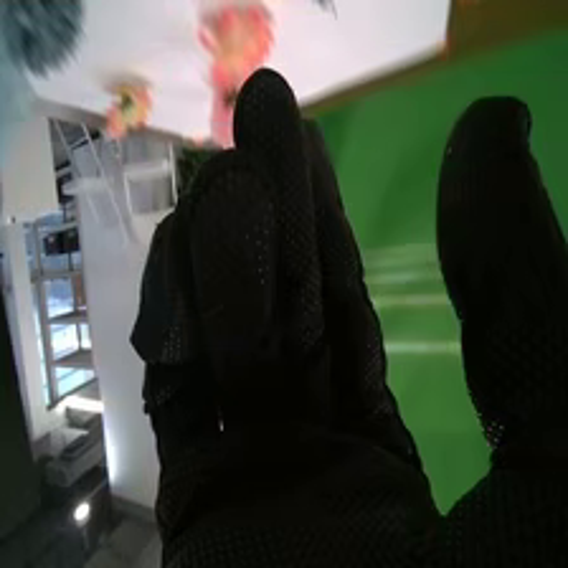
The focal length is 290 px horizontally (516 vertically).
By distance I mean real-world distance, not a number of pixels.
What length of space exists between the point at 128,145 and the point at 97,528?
102.45 inches

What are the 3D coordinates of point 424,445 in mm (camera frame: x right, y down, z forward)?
(593, 395, 1225)

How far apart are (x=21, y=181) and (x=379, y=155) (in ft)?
6.911

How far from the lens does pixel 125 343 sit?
10.219 feet

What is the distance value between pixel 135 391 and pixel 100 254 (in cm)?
92.8

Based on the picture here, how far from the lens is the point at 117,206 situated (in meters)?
2.853

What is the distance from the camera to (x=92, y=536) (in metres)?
3.336

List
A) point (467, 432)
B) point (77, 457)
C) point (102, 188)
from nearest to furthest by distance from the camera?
1. point (467, 432)
2. point (102, 188)
3. point (77, 457)

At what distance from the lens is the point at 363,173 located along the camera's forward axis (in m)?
1.235

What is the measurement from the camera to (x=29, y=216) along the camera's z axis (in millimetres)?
1812

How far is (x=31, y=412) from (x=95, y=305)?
2.079m

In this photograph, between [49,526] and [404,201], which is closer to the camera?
[404,201]

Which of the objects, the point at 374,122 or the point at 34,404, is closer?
the point at 374,122

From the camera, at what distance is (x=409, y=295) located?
1208 millimetres

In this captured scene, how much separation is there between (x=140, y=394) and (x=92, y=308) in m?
0.810

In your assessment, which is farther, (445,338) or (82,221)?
(82,221)

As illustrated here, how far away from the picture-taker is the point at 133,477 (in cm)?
326.4

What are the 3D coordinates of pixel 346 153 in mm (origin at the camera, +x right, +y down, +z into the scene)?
(258, -315, 1248)

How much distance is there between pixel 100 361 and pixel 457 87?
3.668 m

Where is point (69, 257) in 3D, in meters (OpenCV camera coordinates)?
(-3.255, -0.208, 4.257)

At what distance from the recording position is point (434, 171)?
1129mm

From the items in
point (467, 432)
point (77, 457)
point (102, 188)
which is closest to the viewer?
point (467, 432)

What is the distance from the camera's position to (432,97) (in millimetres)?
1107
